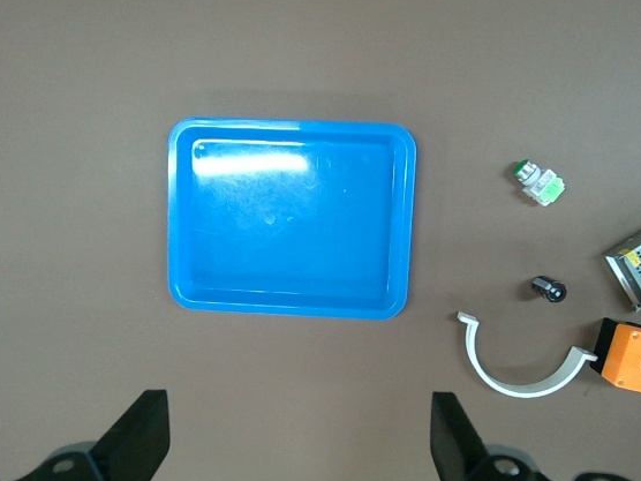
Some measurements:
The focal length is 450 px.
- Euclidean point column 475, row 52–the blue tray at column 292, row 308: 42.5 centimetres.
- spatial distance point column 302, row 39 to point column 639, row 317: 60.9 centimetres.
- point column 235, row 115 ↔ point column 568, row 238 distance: 49.3 centimetres.
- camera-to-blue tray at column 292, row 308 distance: 62.1 centimetres.
